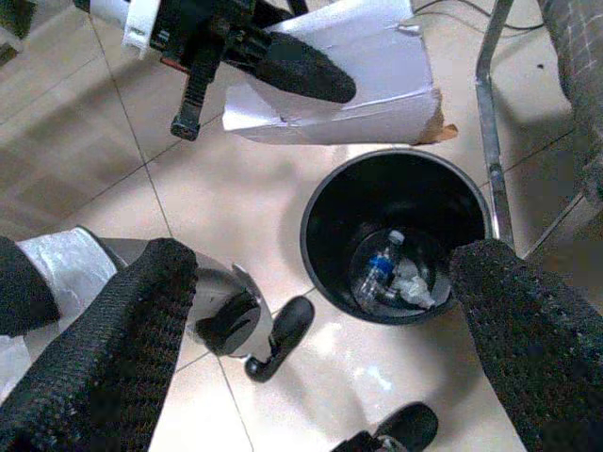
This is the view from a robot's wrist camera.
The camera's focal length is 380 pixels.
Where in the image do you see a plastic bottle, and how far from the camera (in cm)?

(x=380, y=267), 65.8 cm

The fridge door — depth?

I can't spot any fridge door.

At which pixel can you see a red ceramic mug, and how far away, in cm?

I can't see the red ceramic mug here.

